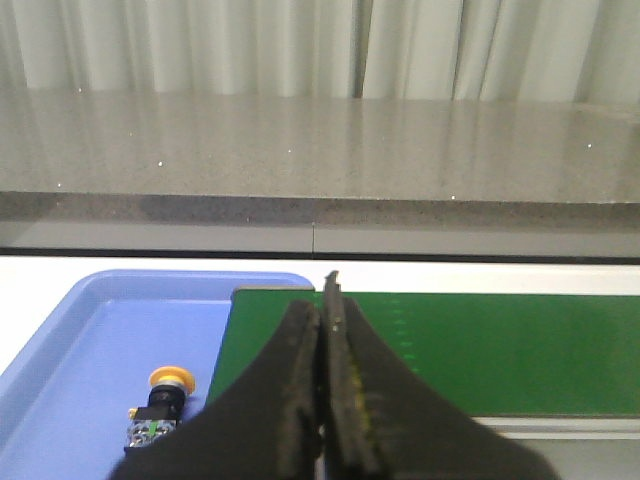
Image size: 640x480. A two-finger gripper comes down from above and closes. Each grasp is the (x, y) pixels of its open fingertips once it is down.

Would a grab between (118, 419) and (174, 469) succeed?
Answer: Yes

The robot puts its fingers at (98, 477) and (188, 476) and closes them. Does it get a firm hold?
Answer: No

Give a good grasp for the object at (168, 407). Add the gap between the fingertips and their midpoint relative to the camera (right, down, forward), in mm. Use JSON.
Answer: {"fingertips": [[123, 422], [195, 428]], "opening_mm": 58, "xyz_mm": [-130, 166, 402]}

